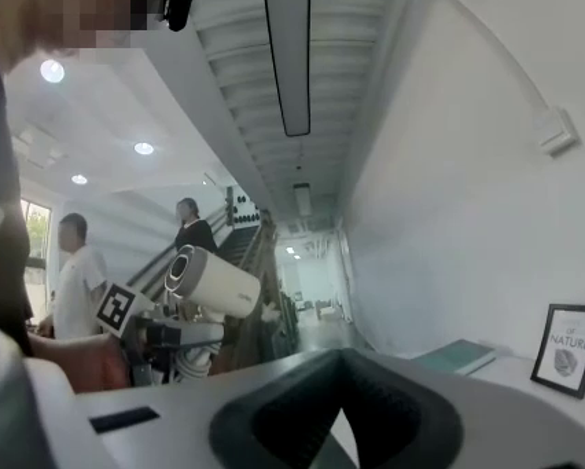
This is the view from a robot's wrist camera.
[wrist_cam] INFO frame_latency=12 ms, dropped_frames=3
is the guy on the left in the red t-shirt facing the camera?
His t-shirt is white, not red, and he's turned to the side.
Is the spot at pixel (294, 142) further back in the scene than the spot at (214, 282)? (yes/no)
yes
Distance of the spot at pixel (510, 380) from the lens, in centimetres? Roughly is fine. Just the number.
27
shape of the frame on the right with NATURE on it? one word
Rectangular
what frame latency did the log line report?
The log line reported a frame latency of 12 ms.
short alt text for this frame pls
Gripper view of a white room with stairs
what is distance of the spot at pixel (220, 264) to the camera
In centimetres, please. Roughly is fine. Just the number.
28
